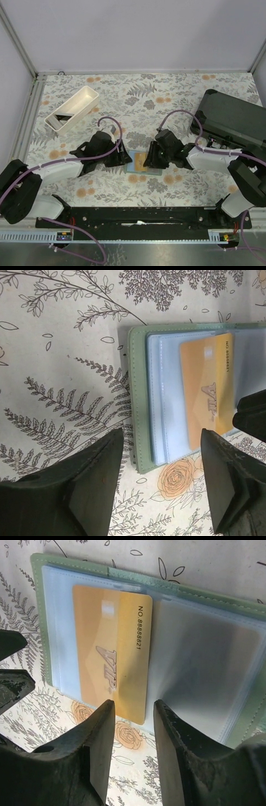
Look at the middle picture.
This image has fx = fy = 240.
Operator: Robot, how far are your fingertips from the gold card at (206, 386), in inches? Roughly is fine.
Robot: About 2in
